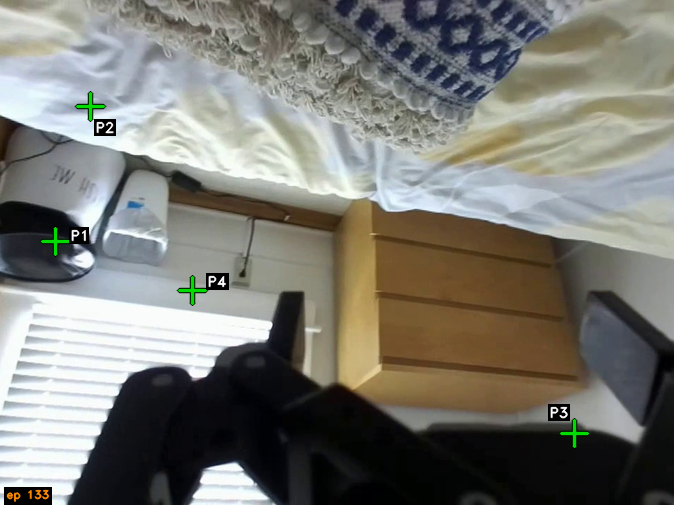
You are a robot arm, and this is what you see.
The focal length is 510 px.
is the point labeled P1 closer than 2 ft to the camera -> No
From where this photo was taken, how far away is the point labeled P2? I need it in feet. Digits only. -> 2.4
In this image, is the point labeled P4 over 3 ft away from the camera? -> Yes
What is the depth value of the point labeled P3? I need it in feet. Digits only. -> 0.3
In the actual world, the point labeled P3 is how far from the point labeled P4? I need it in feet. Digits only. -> 7.5
